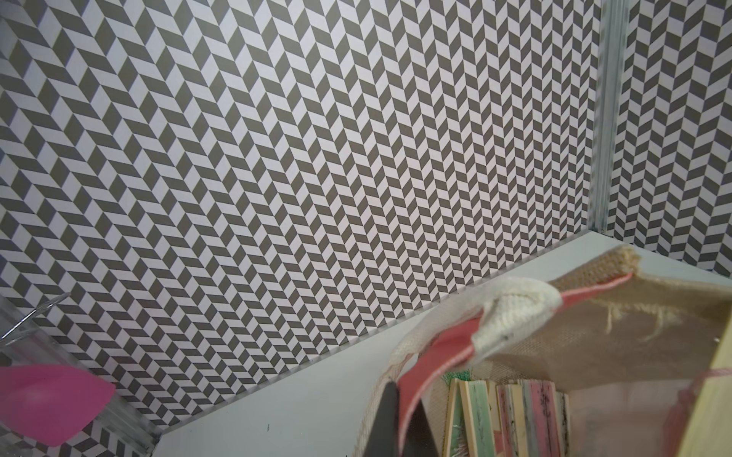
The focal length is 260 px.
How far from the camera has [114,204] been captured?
39.6 centimetres

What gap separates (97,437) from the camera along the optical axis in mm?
466

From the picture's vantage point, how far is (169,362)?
507 millimetres

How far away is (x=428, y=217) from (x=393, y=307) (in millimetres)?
219

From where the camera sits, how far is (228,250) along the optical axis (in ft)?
1.531

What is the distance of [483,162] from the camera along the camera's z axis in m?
0.550

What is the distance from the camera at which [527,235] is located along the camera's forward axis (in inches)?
25.75

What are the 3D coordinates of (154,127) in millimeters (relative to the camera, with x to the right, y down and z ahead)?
(-343, -163, 377)

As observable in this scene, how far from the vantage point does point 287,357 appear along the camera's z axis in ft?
1.900

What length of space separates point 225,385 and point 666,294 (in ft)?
2.325

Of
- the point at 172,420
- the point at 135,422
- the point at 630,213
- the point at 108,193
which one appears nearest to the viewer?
the point at 108,193

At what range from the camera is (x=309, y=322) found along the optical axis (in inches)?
22.24

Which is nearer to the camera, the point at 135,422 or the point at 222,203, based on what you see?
the point at 222,203

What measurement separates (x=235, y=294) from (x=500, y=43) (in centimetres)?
67.6

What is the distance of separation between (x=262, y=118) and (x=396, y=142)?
233mm

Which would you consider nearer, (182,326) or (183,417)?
(182,326)

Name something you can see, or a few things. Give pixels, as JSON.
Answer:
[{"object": "white rope handle", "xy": [515, 312]}]

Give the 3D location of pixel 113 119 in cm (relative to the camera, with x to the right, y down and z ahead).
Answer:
(-38.8, -16.6, 36.2)
